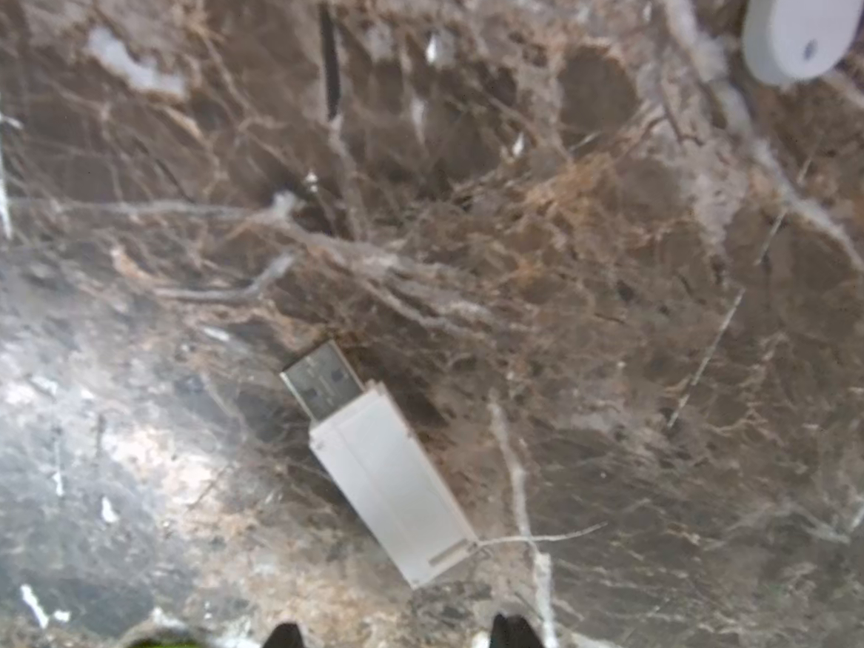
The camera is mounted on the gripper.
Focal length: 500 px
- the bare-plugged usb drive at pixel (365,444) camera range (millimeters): 98
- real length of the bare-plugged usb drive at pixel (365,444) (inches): 2.1
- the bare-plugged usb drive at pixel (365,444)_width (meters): 0.018
